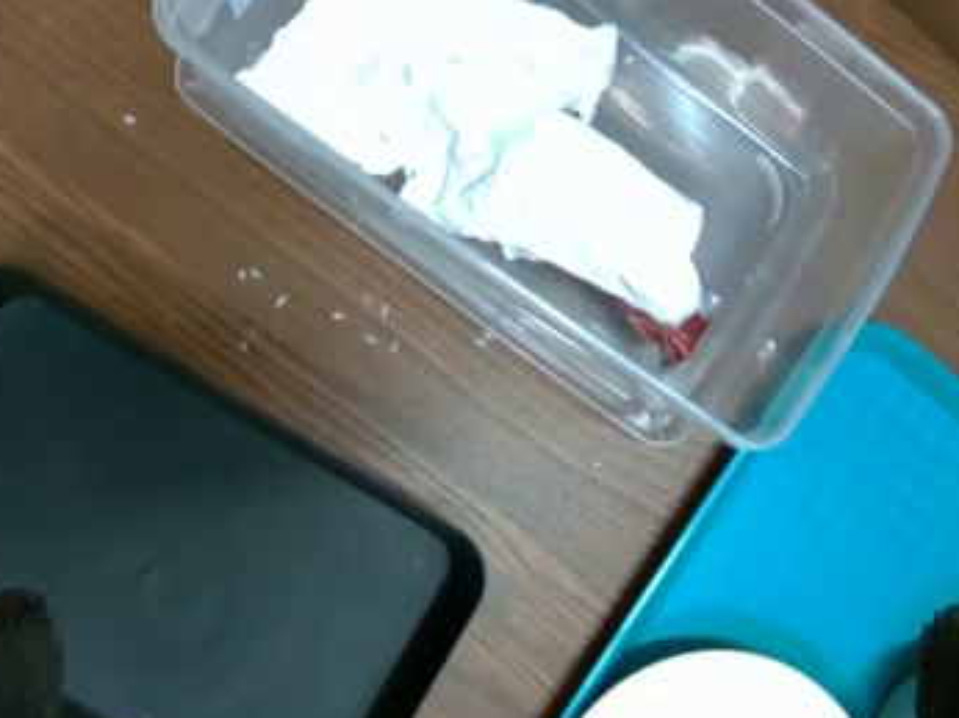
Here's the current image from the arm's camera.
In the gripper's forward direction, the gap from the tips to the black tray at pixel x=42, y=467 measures 272mm.
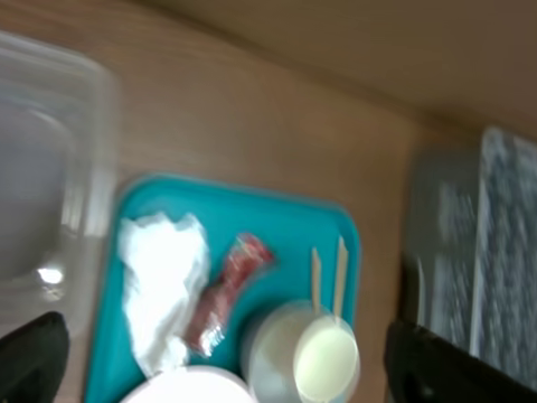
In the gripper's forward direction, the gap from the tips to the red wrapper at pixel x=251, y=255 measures 268mm.
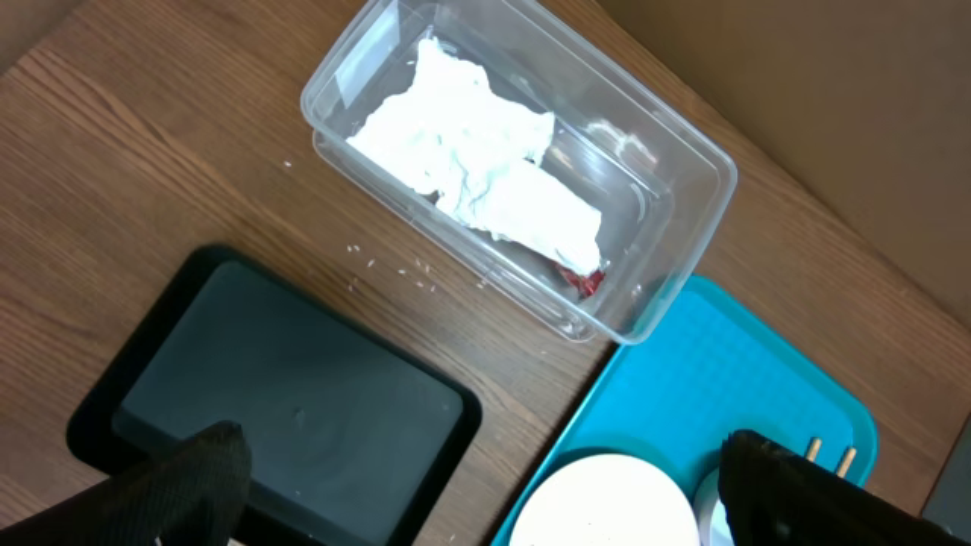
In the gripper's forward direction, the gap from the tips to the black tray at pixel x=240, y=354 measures 272mm.
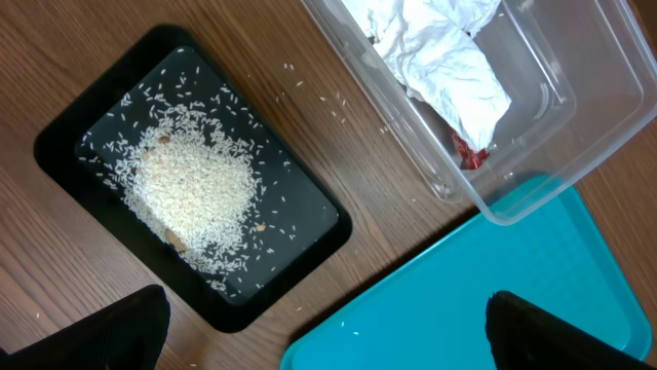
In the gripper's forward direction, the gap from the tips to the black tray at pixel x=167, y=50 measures 285mm.
